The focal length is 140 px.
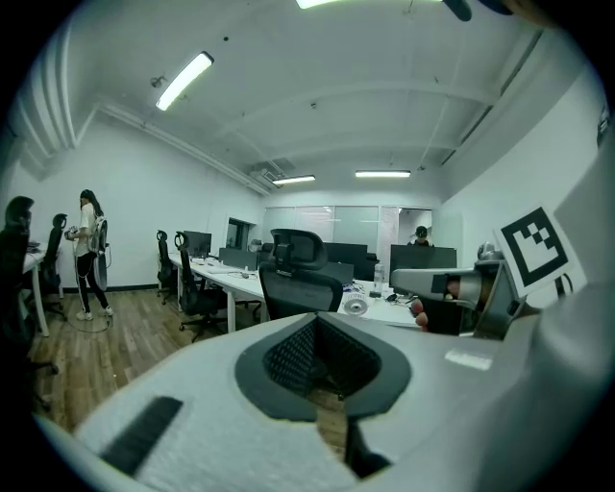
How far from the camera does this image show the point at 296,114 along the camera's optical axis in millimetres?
2071

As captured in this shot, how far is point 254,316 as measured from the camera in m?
2.040

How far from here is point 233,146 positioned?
113.63 inches

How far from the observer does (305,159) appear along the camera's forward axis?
3.711m

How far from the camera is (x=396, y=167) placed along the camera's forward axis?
124.87 inches

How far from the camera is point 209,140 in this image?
8.187 ft

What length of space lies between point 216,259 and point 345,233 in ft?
9.431

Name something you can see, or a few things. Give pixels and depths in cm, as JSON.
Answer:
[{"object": "chair", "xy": [302, 275], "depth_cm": 63.4}]

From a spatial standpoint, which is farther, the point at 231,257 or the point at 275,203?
the point at 275,203

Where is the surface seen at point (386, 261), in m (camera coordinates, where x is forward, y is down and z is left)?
(3.222, 0.415, -1.838)

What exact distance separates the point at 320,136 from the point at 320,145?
0.639 feet

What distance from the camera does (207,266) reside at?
1614 millimetres

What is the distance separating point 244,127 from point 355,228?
337.4 cm

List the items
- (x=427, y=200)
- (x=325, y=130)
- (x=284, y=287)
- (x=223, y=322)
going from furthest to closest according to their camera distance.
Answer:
(x=427, y=200)
(x=325, y=130)
(x=223, y=322)
(x=284, y=287)

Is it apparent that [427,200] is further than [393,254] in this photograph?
Yes

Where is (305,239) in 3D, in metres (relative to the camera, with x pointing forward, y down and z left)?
(0.656, -0.022, 0.022)

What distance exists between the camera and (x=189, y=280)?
1.141 m

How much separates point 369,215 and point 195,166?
420.7 cm
